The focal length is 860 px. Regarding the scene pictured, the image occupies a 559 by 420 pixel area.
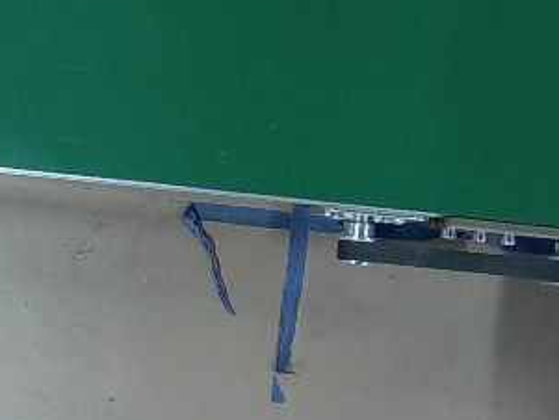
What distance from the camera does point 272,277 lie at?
1.589ft

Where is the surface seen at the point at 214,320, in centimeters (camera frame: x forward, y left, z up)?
(48.0, 3.6, -6.2)

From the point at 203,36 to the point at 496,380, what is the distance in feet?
0.83

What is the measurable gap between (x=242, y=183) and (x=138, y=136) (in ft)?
0.18

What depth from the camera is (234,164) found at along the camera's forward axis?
0.41 metres

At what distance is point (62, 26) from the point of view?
0.40 m

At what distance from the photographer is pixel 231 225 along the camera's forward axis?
0.48 metres

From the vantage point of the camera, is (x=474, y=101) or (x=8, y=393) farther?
(x=8, y=393)

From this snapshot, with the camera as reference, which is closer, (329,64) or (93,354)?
(329,64)

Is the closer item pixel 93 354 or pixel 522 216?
pixel 522 216

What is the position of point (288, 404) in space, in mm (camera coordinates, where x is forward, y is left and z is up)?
(484, -5, -109)

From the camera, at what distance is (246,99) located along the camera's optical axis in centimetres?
41.3

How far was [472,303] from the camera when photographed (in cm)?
49.6

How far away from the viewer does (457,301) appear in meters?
0.50

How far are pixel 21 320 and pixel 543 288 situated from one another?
0.963 ft

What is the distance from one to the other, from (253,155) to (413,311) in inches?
5.71

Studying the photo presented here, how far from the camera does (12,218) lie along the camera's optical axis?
0.47 metres

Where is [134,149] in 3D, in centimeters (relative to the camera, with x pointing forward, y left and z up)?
(40.5, 6.9, 2.9)

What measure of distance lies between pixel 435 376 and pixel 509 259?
9.7cm

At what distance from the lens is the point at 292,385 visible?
484mm

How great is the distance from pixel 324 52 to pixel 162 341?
0.18 metres
